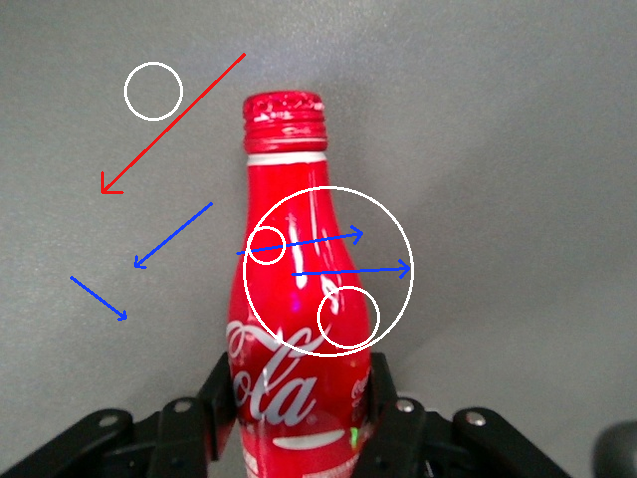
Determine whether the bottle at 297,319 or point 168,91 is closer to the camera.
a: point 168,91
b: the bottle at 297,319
b
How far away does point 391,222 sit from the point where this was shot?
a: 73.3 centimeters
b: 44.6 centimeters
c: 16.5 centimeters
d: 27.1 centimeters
c
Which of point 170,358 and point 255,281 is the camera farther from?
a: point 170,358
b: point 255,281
a
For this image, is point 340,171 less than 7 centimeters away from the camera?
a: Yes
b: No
b
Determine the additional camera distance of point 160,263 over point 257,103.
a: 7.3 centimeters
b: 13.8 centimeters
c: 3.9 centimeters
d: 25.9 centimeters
c
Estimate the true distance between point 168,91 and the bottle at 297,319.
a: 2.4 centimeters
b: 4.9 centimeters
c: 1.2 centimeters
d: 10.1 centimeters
d
